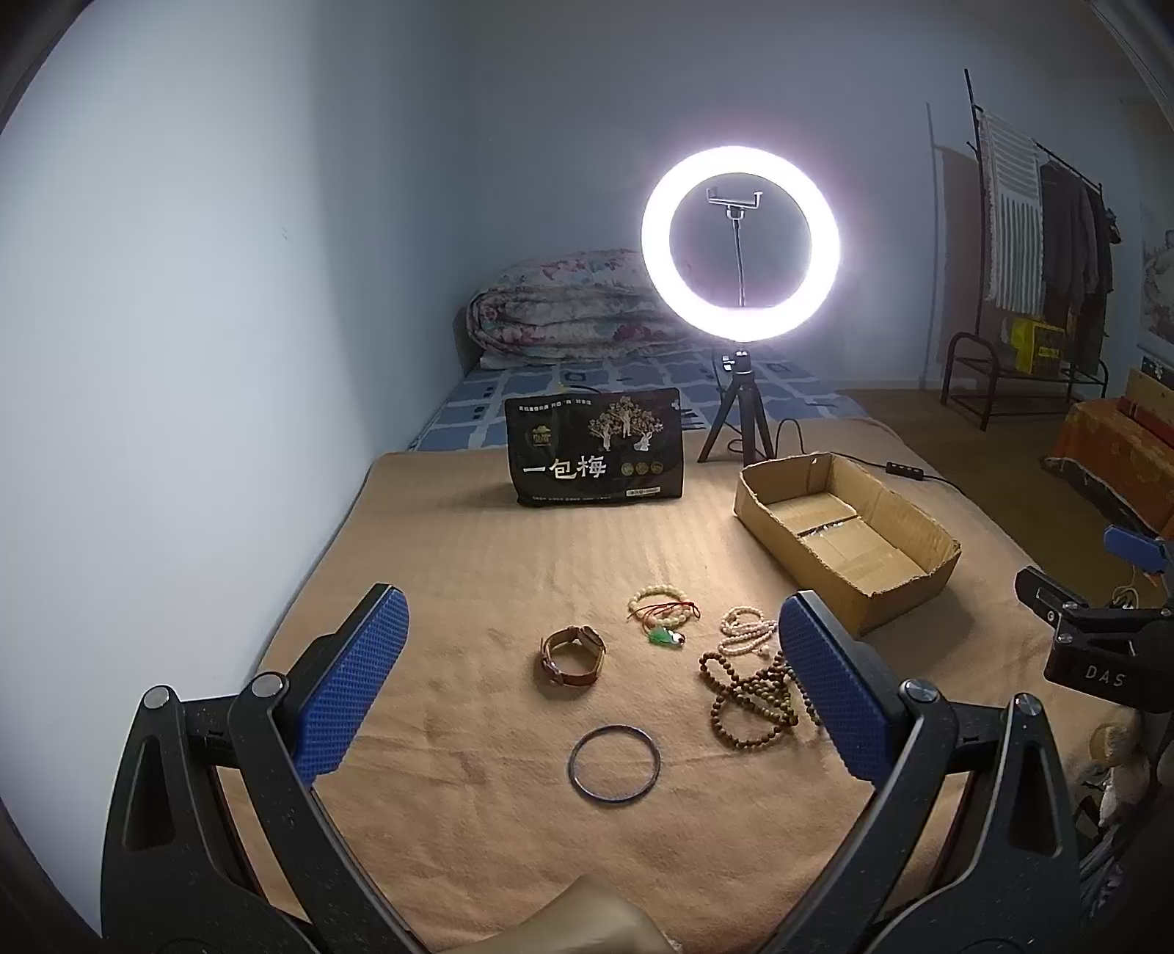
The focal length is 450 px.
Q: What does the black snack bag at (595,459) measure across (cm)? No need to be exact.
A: Around 15 centimeters
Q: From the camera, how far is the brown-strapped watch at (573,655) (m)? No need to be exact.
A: Around 0.40 meters
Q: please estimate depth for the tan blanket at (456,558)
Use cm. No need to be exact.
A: Around 53 centimeters
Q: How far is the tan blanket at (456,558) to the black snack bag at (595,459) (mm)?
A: Around 227 millimeters
